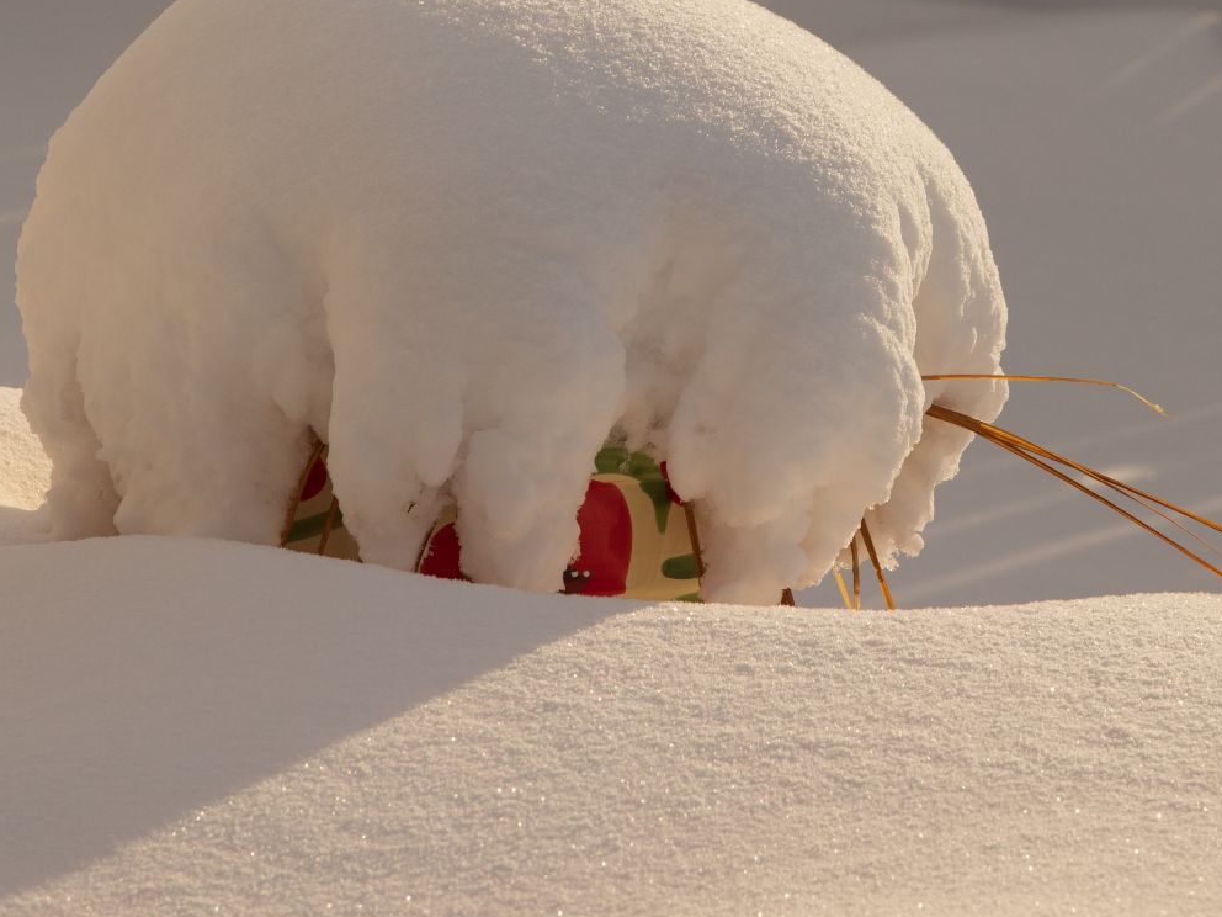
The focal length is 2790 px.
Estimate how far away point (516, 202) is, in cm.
133.1
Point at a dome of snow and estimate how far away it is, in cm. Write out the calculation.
Position in the image: (499, 264)
Edge pixels: (26, 234), (1002, 301)
Apparent size = √((1002 − 26)² + (301 − 234)²) = 978 px
Physical size ≈ 48.0 cm
Depth = focal length × physical size / apparent size = 2790 × 48.0 / 978 = 136.9 cm
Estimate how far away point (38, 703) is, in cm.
124.6
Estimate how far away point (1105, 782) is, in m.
1.19
